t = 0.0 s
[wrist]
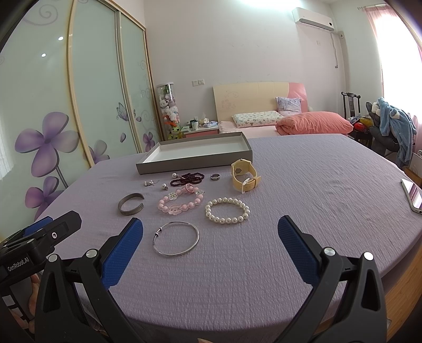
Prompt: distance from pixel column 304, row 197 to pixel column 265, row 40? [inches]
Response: ~104.1 inches

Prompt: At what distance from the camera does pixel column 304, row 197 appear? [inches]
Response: ~10.2 inches

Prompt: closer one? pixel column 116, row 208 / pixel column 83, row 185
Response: pixel column 116, row 208

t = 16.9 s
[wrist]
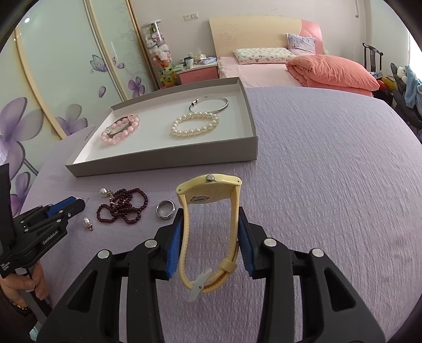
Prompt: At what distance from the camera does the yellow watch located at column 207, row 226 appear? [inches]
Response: ~5.7 inches

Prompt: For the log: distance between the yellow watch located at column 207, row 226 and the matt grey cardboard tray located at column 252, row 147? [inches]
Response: ~3.6 inches

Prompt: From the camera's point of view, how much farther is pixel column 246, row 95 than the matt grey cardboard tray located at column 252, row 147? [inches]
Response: ~2.2 inches

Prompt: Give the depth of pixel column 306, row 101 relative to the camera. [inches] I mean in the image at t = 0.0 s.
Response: ~82.8 inches

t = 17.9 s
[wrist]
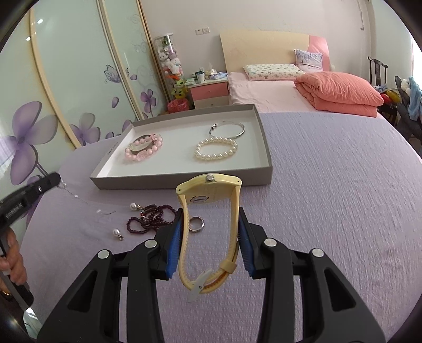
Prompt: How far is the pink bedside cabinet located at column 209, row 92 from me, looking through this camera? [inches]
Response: ~69.0 inches

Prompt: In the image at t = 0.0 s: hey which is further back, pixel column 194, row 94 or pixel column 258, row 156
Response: pixel column 194, row 94

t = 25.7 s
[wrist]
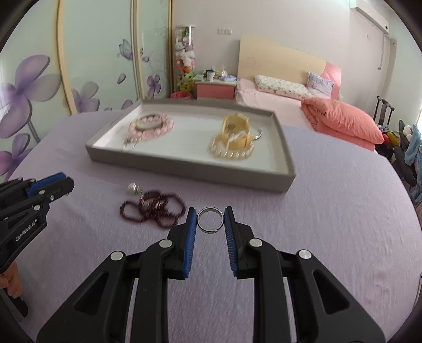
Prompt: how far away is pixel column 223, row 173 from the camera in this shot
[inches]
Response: ~7.7 inches

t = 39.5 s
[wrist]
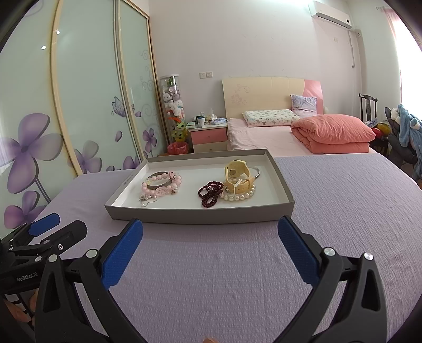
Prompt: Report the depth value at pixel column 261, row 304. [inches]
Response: ~4.8 inches

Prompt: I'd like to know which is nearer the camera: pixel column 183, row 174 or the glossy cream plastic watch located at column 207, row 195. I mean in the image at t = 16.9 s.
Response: the glossy cream plastic watch located at column 207, row 195

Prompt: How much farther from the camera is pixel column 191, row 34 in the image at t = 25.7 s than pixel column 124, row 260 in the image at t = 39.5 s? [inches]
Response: 53.1 inches

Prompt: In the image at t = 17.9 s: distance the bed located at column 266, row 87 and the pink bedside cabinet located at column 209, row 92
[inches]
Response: ~28.4 inches

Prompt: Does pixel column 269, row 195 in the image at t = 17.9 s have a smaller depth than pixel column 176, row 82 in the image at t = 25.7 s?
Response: yes

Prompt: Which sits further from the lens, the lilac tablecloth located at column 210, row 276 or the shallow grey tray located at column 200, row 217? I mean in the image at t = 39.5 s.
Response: the shallow grey tray

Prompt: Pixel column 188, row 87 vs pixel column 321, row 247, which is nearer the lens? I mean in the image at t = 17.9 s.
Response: pixel column 321, row 247

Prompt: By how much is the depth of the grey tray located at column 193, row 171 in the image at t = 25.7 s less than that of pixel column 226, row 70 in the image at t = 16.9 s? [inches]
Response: 43.6 inches

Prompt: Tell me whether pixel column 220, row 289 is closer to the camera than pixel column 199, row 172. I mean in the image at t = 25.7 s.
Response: yes

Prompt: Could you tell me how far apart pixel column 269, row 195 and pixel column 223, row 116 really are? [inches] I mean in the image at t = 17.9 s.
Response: ~8.9 inches

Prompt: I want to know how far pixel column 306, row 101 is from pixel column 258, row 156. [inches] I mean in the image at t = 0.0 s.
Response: ~95.4 inches

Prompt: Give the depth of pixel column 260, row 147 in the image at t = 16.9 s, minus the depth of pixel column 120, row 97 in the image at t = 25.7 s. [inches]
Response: -34.5 inches

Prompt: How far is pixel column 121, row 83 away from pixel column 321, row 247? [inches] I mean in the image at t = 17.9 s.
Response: ~64.0 inches

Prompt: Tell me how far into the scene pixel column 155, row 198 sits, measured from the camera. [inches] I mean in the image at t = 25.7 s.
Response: ~7.3 inches

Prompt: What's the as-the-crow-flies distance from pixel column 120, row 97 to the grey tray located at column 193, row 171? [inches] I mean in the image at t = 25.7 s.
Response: ~49.9 inches

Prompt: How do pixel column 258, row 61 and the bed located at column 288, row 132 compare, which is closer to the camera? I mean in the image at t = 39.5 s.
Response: the bed located at column 288, row 132

